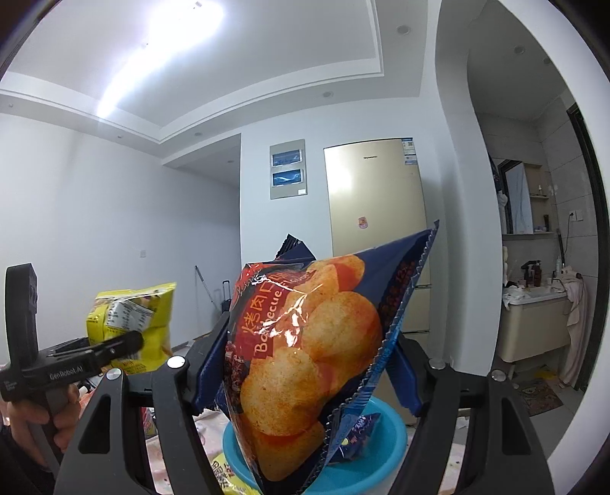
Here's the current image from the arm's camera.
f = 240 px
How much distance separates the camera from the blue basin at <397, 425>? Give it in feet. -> 1.1
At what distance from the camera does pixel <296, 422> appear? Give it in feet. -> 0.2
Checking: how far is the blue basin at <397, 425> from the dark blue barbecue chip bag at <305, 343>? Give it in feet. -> 1.4
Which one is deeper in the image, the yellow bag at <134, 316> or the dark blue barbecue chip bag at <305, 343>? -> yellow bag
